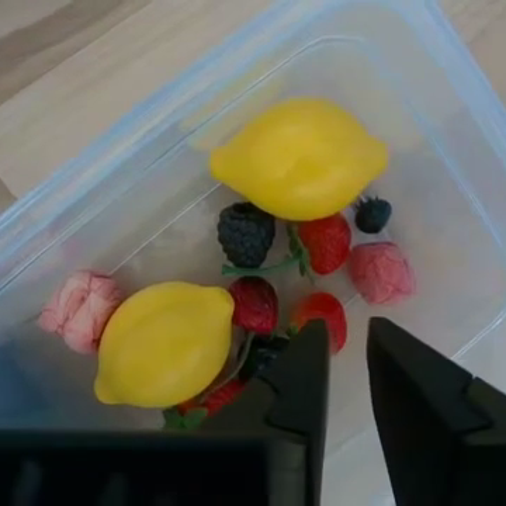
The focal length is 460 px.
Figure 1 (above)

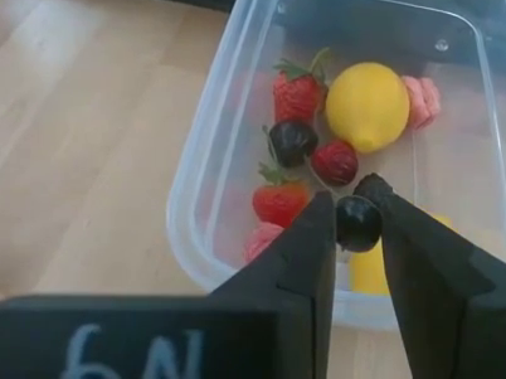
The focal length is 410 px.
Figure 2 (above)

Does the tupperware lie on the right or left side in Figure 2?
right
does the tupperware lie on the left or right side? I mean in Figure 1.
right
